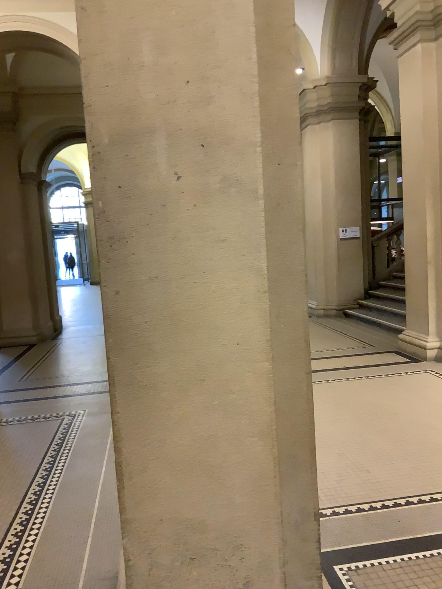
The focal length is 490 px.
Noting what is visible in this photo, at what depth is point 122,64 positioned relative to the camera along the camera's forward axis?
148cm

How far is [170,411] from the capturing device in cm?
159

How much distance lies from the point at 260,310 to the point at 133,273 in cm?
42

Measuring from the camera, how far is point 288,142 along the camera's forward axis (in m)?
1.74

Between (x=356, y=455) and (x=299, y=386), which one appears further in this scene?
(x=356, y=455)

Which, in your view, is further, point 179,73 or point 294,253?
point 294,253

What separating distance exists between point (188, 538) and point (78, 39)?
1614 millimetres

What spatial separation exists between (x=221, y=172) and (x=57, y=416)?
3934mm

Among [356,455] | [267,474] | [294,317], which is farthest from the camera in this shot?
[356,455]

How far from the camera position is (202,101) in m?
1.52

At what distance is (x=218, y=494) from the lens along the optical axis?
1632 millimetres

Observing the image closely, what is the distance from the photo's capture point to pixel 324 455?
3.65m

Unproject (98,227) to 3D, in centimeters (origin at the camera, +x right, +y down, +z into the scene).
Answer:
(-39, -19, 157)

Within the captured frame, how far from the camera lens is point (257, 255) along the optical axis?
159 cm

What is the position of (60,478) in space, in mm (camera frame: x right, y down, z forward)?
(-1154, 1374, 3539)

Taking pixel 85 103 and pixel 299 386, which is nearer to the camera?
pixel 85 103

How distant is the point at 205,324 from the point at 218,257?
0.72 ft

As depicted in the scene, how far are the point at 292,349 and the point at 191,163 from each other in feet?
2.45

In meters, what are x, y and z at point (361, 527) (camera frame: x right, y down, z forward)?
(0.78, 1.32, 2.72)

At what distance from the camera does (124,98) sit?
149cm

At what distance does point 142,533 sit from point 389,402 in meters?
3.48

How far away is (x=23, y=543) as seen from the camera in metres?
2.76

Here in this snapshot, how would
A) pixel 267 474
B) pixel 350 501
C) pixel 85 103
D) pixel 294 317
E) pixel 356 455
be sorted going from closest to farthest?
pixel 85 103 < pixel 267 474 < pixel 294 317 < pixel 350 501 < pixel 356 455
